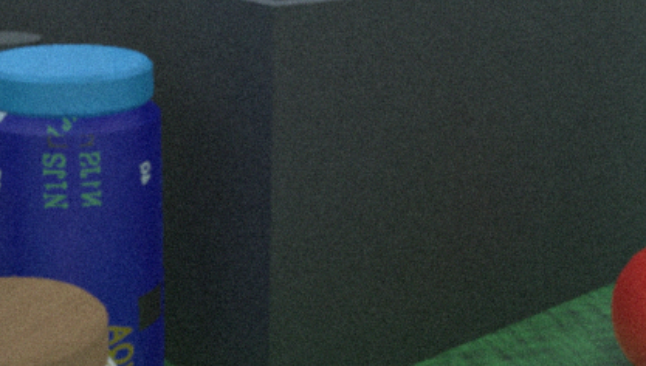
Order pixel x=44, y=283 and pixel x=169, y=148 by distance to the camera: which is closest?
Pixel x=44, y=283
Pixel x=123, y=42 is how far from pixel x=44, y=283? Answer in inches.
Around 7.3 inches
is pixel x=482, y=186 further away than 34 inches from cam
No
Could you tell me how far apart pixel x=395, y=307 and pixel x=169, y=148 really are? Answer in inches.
Around 4.7 inches
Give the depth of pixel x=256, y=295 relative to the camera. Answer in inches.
Around 17.4 inches
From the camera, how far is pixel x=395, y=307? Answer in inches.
Around 19.2 inches
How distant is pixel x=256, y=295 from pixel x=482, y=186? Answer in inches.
Around 5.0 inches
